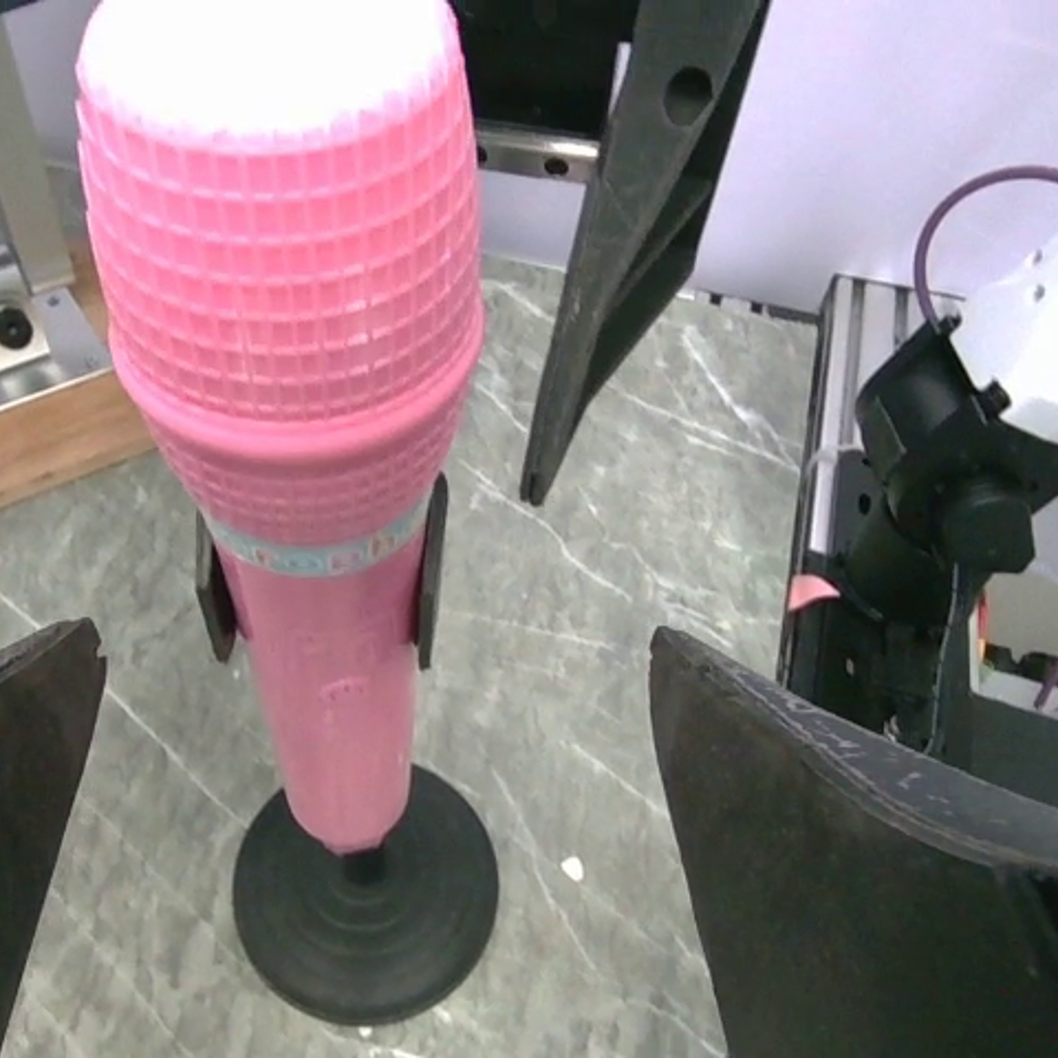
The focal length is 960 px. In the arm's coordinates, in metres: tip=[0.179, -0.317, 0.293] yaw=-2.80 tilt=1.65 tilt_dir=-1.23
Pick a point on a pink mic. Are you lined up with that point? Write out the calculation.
Pink mic: at (278, 144)
Spot straight below the gripper: (370, 646)
Offset right in the image ≈ -0.007 m
Offset up in the image ≈ -0.001 m
Image right, in the arm's axes = (cos(yaw), sin(yaw)) = (cos(-2.80), sin(-2.80)) = (-0.942, -0.335)
Image up, in the arm's axes = (-sin(yaw), cos(yaw)) = (0.335, -0.942)
Move = offset right × image right + offset up × image up = -0.007 × (-0.942, -0.335) + (-0.001) × (0.335, -0.942) = (0.006, 0.003) m
New position = tip + move = (0.179, -0.317) + (0.006, 0.003) = (0.185, -0.314) m
Length of the move = √(0.006² + 0.003²) = 0.007 m
Lined up (within 0.02 m)? 0.007 < 0.02, so yes
